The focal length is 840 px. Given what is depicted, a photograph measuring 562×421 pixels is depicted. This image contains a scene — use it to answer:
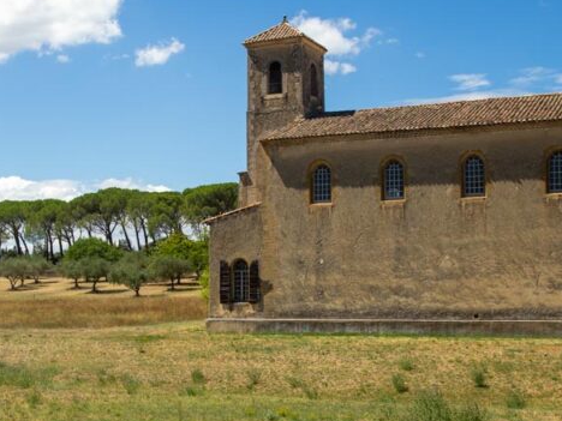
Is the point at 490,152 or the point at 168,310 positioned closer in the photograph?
the point at 490,152

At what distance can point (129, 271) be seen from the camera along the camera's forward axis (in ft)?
231

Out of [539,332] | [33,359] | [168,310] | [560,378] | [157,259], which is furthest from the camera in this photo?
[157,259]

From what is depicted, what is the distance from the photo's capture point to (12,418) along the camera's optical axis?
1452 cm

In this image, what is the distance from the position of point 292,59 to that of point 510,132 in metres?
9.83

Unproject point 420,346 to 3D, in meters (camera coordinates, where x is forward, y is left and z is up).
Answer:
(26.02, -4.27, -4.17)

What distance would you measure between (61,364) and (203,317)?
67.4 feet

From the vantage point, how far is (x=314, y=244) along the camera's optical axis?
32566mm

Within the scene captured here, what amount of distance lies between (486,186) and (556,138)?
2.82 meters

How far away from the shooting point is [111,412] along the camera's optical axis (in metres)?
15.5

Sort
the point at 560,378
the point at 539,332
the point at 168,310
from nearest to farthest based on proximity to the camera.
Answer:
the point at 560,378, the point at 539,332, the point at 168,310

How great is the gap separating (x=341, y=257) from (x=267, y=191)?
13.6 feet

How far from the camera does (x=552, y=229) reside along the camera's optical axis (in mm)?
30001

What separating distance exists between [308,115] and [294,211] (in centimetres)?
481

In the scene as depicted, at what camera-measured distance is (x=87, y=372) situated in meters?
21.4

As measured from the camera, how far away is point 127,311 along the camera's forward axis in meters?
46.9

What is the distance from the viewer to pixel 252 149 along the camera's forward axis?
35.7m

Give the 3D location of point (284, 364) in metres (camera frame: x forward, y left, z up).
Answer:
(22.98, -0.07, -4.21)

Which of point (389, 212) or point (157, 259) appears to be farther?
point (157, 259)

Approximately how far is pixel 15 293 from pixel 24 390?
201 ft

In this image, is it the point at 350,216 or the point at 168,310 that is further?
the point at 168,310

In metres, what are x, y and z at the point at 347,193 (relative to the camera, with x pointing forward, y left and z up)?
(32.46, -2.51, 0.62)

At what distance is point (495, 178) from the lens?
30.8m
